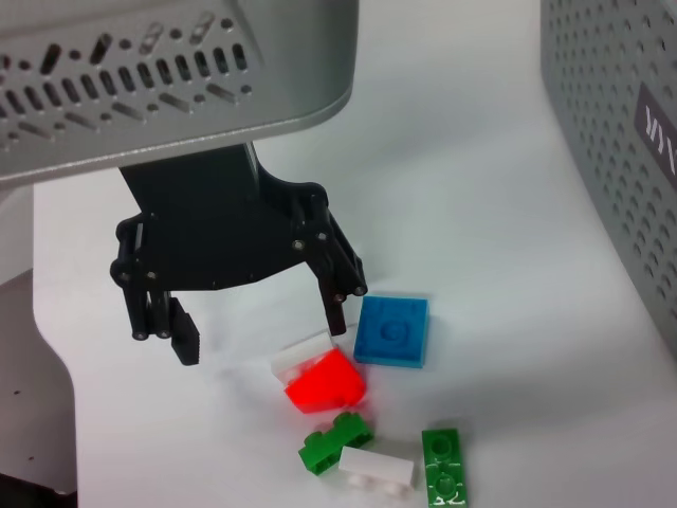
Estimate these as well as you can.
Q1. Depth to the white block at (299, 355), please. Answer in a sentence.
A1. The estimated depth of the white block at (299, 355) from the camera is 0.30 m.

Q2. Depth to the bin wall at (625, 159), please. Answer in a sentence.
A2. The estimated depth of the bin wall at (625, 159) from the camera is 0.24 m.

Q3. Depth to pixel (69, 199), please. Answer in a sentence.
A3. The estimated depth of pixel (69, 199) from the camera is 0.40 m.

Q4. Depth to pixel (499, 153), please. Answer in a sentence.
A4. The estimated depth of pixel (499, 153) from the camera is 0.34 m.

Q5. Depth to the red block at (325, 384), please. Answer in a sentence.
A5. The estimated depth of the red block at (325, 384) from the camera is 0.29 m.

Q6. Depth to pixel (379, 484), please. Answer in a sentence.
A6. The estimated depth of pixel (379, 484) from the camera is 0.27 m.

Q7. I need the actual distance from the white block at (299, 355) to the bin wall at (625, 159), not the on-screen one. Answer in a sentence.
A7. Measured point to point, the white block at (299, 355) and the bin wall at (625, 159) are 0.16 m apart.

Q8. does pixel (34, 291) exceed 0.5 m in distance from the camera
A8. No

